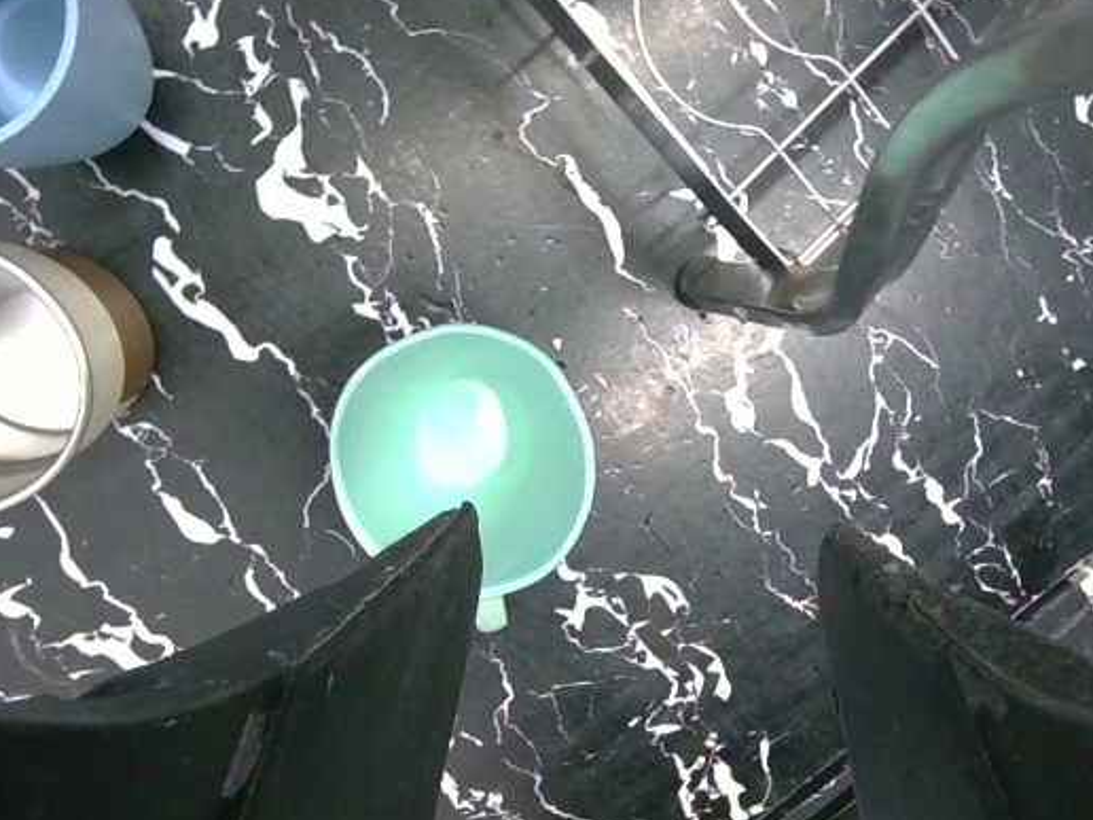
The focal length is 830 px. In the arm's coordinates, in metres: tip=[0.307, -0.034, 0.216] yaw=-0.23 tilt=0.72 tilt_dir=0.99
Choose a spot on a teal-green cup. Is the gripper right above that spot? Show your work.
Teal-green cup: at (460, 414)
Going straight down, the gripper lands at: (522, 396)
Gap right in the picture ≈ -0.020 m
Gap up in the picture ≈ -0.010 m
Picture right, in the arm's axes = (cos(yaw), sin(yaw)) = (cos(-0.23), sin(-0.23)) = (0.974, -0.228)
Picture up, in the arm's axes = (-sin(yaw), cos(yaw)) = (0.228, 0.974)
Move = gap right · picture right + gap up · picture up = -0.020 · (0.974, -0.228) + (-0.010) · (0.228, 0.974) = (-0.022, -0.005) m
Goal = tip + move = (0.307, -0.034) + (-0.022, -0.005) = (0.285, -0.039) m
Distance to move = √((-0.022)² + (-0.005)²) = 0.023 m
Lined up (within 0.02 m)? 0.023 ≥ 0.02, so no
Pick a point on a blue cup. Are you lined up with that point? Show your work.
Blue cup: at (68, 45)
Going straight down, the gripper lands at: (522, 396)
Gap right in the picture ≈ -0.110 m
Gap up in the picture ≈ 0.097 m
Picture right, in the arm's axes = (cos(yaw), sin(yaw)) = (cos(-0.23), sin(-0.23)) = (0.974, -0.228)
Picture up, in the arm's axes = (-sin(yaw), cos(yaw)) = (0.228, 0.974)
Move = gap right · picture right + gap up · picture up = -0.110 · (0.974, -0.228) + 0.097 · (0.228, 0.974) = (-0.085, 0.120) m
Goal = tip + move = (0.307, -0.034) + (-0.085, 0.120) = (0.222, 0.086) m
Distance to move = √((-0.085)² + 0.120²) = 0.147 m
Lined up (within 0.02 m)? 0.147 ≥ 0.02, so no
